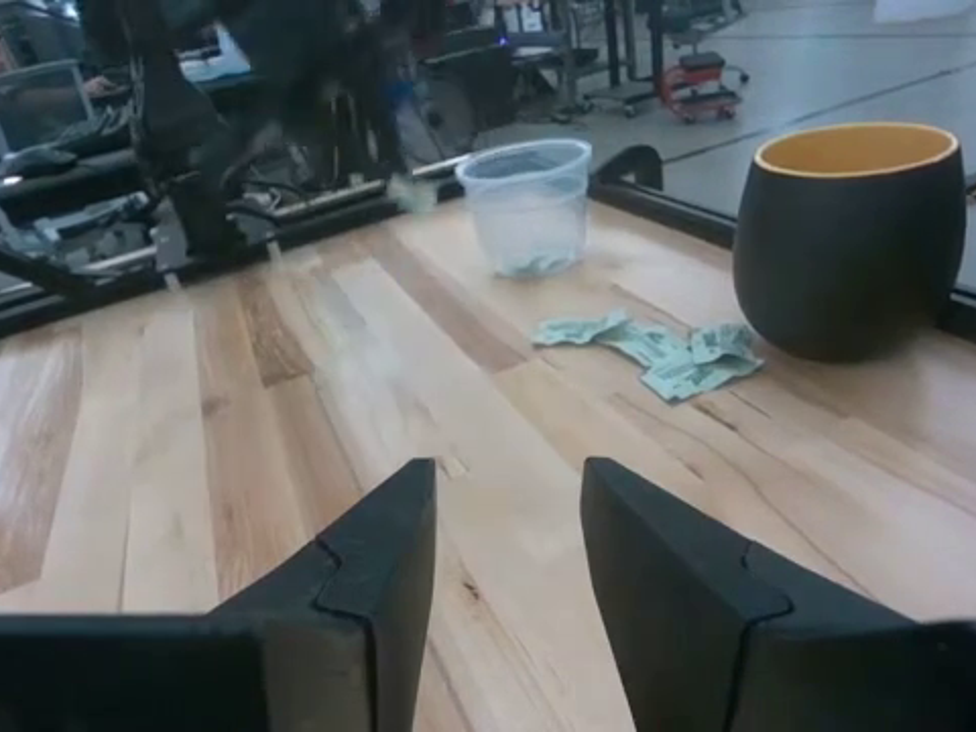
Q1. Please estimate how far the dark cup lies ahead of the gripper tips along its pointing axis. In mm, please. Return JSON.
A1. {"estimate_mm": 210}

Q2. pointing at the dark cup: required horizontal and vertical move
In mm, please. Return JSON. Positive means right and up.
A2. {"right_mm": 175, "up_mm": 7}

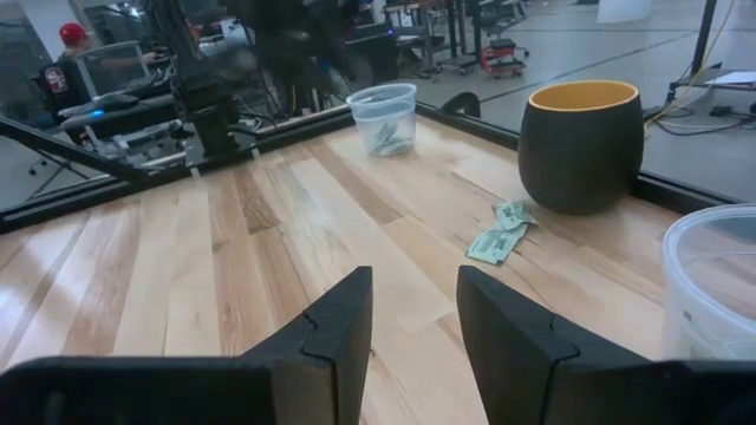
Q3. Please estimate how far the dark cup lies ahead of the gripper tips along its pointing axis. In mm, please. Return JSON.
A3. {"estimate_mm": 218}

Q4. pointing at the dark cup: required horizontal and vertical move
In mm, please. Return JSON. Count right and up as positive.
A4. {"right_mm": 154, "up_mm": 6}

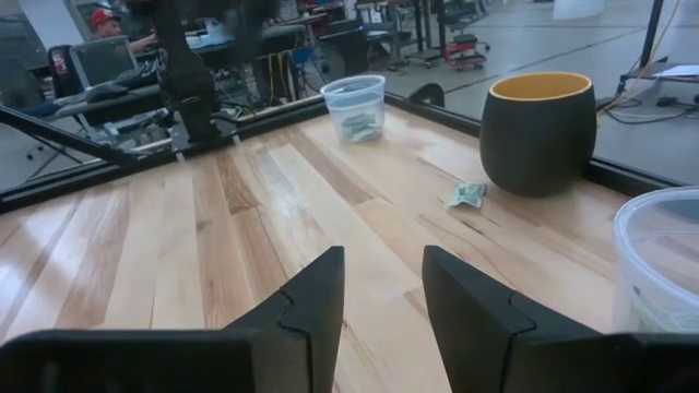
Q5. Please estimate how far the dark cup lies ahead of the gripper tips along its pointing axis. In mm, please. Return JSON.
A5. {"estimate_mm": 217}

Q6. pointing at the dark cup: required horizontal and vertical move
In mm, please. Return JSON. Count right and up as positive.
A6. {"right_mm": 154, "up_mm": 16}

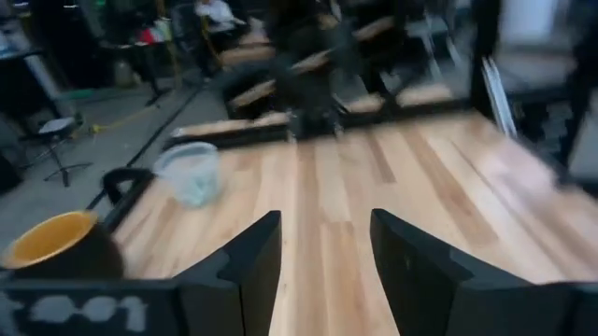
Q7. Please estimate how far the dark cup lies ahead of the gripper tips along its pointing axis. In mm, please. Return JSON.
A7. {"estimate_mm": 185}

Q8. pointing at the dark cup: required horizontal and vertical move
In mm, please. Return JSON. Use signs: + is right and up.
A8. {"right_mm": -270, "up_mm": -140}

